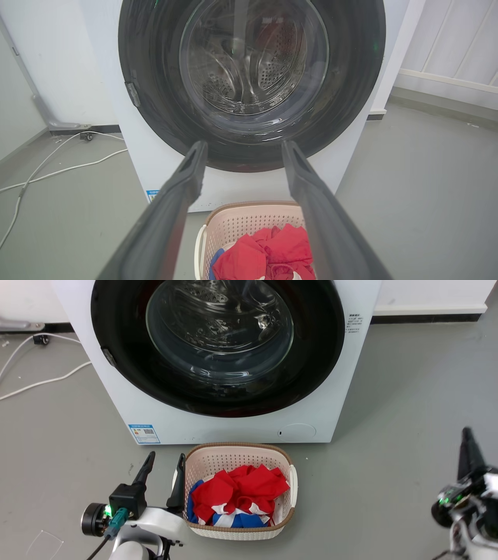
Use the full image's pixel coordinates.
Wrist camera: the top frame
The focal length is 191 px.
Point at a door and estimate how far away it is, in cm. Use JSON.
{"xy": [244, 145], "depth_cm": 45.7}
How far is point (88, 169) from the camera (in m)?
0.828
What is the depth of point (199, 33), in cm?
37.2
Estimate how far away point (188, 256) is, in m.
0.526
